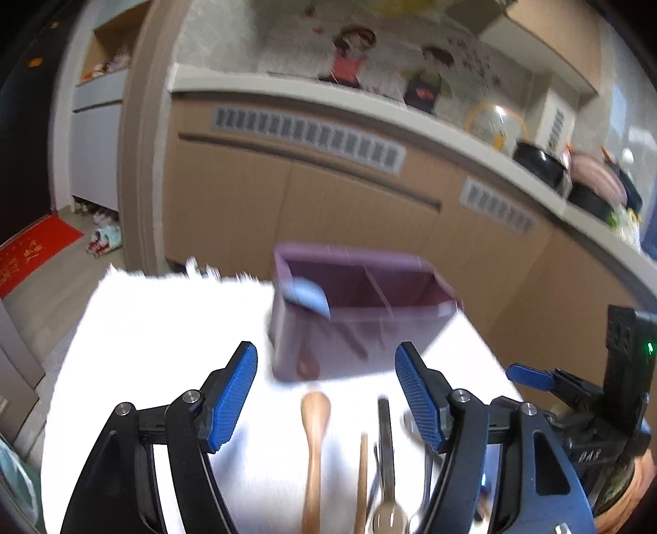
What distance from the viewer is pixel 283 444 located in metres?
0.182

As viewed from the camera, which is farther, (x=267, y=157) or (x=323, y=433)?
(x=267, y=157)

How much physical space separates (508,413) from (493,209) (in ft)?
2.451

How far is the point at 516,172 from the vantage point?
51.9 cm

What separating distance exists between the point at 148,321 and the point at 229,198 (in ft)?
2.063

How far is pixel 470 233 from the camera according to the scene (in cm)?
67.1

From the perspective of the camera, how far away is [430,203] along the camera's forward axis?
2.156 ft

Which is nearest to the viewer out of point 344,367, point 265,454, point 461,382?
point 265,454

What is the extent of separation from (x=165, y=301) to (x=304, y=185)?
21.53 inches

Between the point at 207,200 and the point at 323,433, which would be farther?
the point at 207,200

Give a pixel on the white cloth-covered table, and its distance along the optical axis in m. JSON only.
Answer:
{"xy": [164, 329], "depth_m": 0.235}

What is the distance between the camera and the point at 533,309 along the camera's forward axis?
0.640 m

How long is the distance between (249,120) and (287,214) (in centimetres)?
32.2

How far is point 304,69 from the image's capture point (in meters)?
0.937

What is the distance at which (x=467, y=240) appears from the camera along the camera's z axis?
2.247ft

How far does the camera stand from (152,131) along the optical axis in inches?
23.11

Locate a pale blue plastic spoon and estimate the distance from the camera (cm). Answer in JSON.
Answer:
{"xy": [310, 298], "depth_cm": 15.7}

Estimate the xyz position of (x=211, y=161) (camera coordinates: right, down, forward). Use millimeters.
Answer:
(-381, -389, 703)

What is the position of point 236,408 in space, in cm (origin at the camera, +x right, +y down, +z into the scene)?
(-3.5, 4.9, 8.3)
